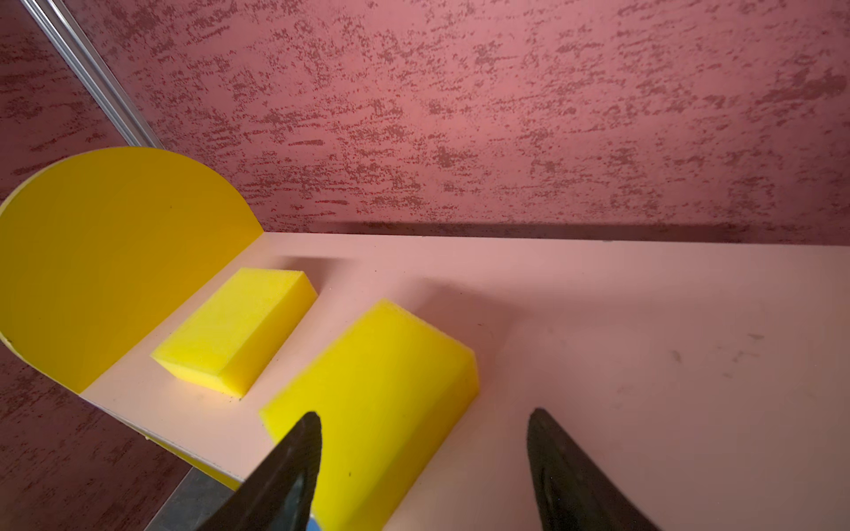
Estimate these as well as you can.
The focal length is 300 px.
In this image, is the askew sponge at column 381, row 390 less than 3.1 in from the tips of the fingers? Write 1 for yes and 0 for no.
1
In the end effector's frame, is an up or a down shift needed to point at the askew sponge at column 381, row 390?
down
